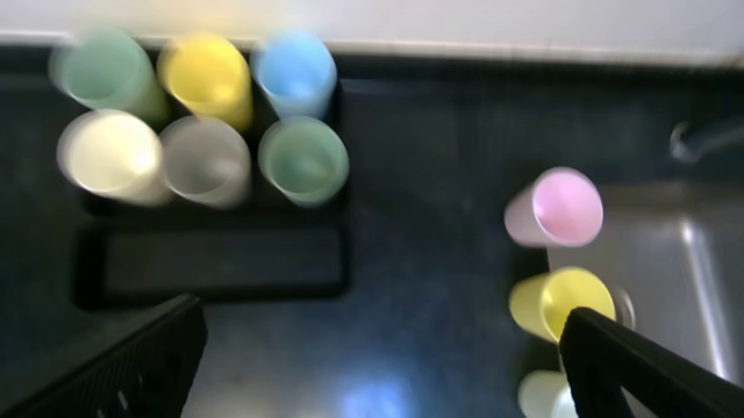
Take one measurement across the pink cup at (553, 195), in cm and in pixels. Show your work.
True size ~ 7.7 cm
Endpoints: (553, 168), (553, 245)
Size in the image = 245 - 168 = 77 px
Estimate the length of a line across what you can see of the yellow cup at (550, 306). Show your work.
True size ~ 9.3 cm
Endpoints: (516, 320), (605, 285)
Size in the image = sqrt((605 - 516)**2 + (320 - 285)**2) = 96 px
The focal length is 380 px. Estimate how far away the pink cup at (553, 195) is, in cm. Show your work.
Distance = focal length * true size / size in the image = 380 * 7.7 / 77 = 38.0 cm
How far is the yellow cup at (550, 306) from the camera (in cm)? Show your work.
Distance = focal length * true size / size in the image = 380 * 9.3 / 96 = 36.8 cm
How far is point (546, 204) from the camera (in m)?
0.412
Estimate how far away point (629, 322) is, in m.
0.451
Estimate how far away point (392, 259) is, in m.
0.422
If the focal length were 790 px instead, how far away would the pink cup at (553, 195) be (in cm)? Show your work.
Distance = focal length * true size / size in the image = 790 * 7.7 / 77 = 79.0 cm
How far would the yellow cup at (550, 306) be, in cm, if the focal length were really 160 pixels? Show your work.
Distance = focal length * true size / size in the image = 160 * 9.3 / 96 = 15.5 cm
